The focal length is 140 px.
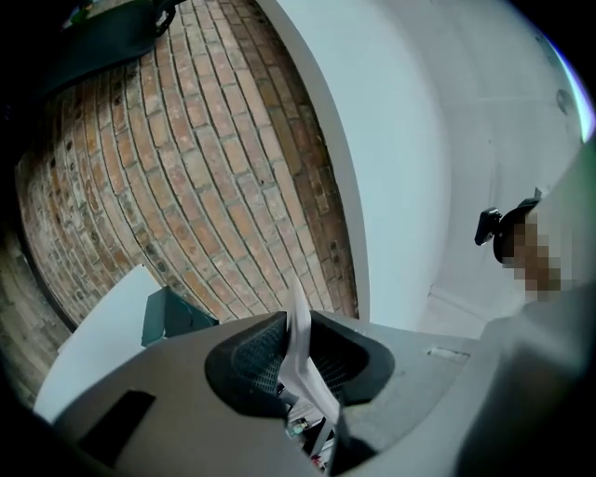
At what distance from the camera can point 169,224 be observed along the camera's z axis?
32.0cm

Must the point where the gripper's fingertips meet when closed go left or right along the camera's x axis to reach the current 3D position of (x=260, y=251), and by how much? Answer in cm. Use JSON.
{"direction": "left", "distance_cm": 13.4}

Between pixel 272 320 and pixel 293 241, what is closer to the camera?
pixel 272 320

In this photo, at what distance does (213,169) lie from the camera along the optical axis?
0.343 metres

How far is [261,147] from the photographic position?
0.384 m

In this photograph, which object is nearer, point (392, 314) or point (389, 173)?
point (389, 173)

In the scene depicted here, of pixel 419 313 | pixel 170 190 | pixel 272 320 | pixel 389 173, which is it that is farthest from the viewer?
pixel 419 313

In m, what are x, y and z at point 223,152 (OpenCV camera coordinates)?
(-0.212, -0.253, 0.342)

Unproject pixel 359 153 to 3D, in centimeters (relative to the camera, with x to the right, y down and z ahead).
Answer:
(19.2, -26.5, 37.2)

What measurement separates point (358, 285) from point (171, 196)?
33.59 inches

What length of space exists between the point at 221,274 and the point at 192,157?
36.6cm

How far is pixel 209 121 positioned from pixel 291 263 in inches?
21.60

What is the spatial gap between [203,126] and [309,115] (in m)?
0.361

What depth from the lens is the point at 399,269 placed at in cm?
65.8

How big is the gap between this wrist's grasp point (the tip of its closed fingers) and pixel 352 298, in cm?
83.1

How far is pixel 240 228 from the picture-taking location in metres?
0.422

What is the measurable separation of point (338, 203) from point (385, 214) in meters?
0.192

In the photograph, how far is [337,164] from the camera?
43.5 cm

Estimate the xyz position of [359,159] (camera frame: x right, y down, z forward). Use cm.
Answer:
(19.3, -24.5, 37.8)

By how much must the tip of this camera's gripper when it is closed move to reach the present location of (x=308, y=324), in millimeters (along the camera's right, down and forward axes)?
(0, 9, -17)

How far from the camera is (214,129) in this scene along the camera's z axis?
0.309 meters

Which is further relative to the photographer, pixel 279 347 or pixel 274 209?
pixel 274 209

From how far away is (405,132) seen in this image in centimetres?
43.5

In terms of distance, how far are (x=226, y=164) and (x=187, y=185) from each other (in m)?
0.127

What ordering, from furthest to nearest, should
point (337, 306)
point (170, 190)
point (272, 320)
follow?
1. point (337, 306)
2. point (170, 190)
3. point (272, 320)

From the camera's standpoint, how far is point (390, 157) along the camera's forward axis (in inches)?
16.87

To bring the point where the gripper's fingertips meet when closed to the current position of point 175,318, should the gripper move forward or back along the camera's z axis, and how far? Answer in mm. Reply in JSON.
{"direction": "forward", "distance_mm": 139}
